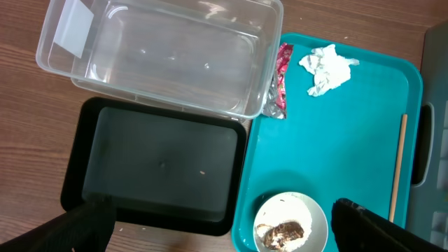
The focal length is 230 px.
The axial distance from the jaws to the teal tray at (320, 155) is 282 millimeters.
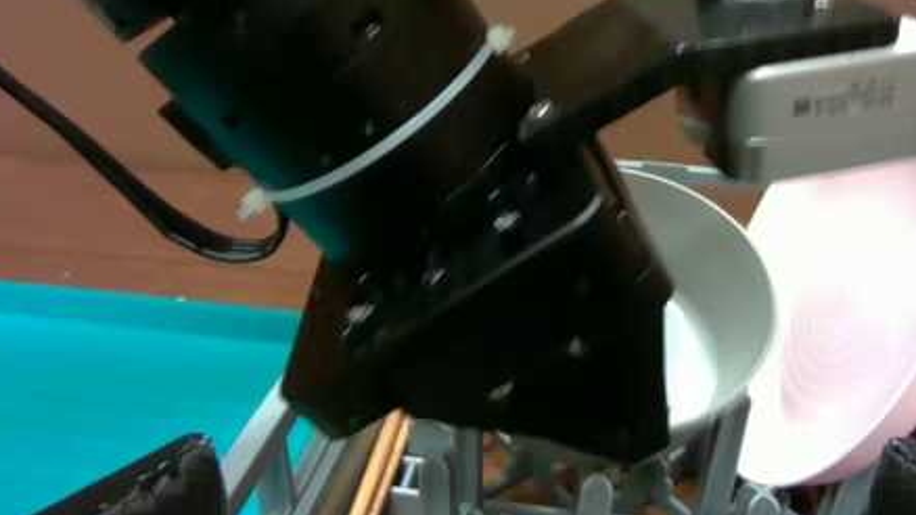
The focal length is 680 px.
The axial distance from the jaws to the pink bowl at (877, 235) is 189 millimeters.
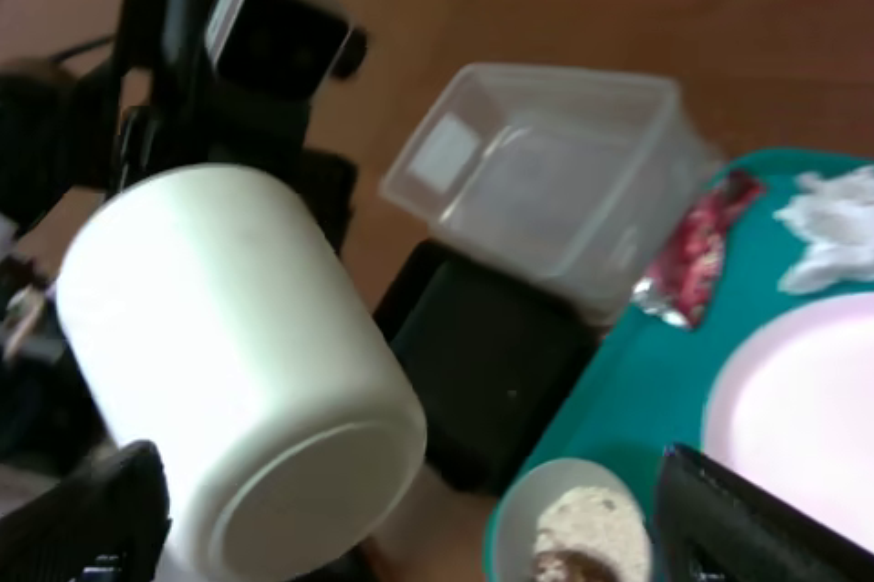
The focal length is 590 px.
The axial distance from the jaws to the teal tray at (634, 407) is 297 millimeters.
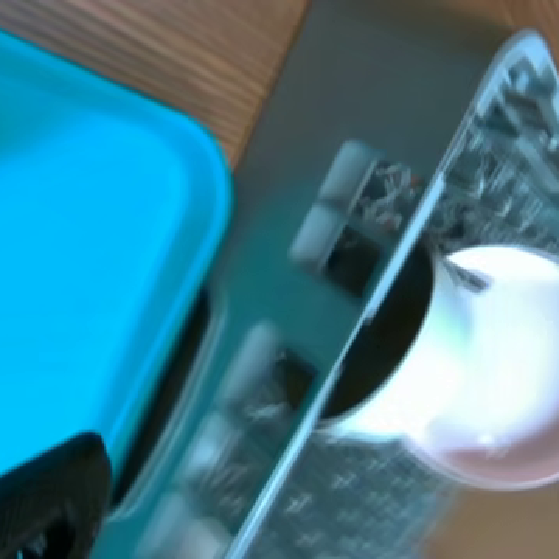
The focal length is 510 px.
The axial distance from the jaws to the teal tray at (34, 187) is 111 millimeters.
